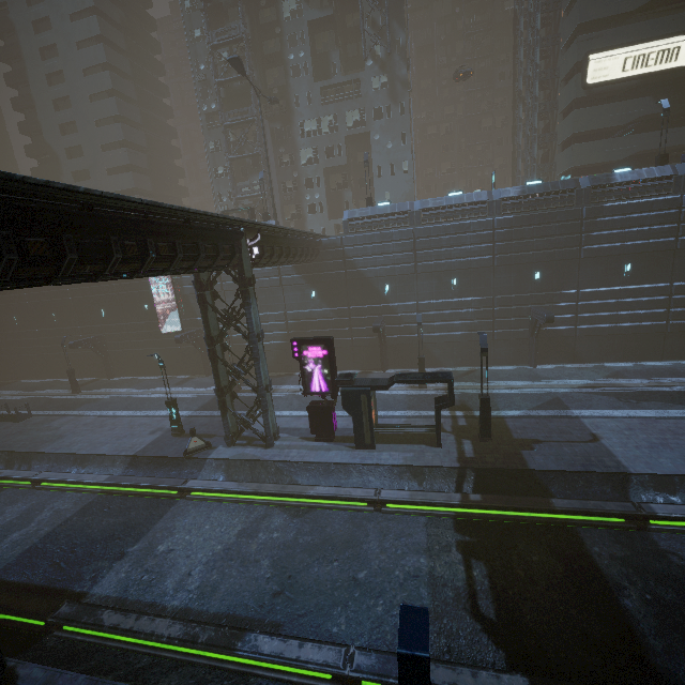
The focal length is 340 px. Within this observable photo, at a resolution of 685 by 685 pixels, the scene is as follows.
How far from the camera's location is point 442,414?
21.4 meters

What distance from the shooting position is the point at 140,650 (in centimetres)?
1038

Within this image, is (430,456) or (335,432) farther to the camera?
(335,432)

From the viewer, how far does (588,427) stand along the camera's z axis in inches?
718

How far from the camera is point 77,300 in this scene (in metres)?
36.4

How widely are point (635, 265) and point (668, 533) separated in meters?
20.1

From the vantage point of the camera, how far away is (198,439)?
66.4 feet

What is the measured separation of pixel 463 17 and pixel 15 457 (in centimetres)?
7757

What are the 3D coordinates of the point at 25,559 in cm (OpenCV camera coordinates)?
(-1362, 930, 1470)

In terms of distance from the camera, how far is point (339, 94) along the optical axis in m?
39.1

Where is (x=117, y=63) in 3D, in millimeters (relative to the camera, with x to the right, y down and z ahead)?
(-29745, -36811, 45219)

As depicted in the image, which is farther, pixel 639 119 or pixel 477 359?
pixel 639 119

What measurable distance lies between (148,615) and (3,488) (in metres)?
16.8

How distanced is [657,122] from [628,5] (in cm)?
1024

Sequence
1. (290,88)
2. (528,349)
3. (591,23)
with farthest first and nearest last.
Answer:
(290,88) → (591,23) → (528,349)

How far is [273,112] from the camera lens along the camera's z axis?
135 feet

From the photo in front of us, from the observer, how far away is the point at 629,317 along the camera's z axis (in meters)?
25.8

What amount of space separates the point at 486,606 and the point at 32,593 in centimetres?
1647

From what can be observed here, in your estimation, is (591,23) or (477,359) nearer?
(477,359)

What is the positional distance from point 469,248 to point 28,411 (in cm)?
3823

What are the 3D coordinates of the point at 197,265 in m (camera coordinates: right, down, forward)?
(-5.78, -3.05, 13.65)

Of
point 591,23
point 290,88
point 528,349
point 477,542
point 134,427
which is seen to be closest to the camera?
point 477,542

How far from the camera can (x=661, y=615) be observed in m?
10.0
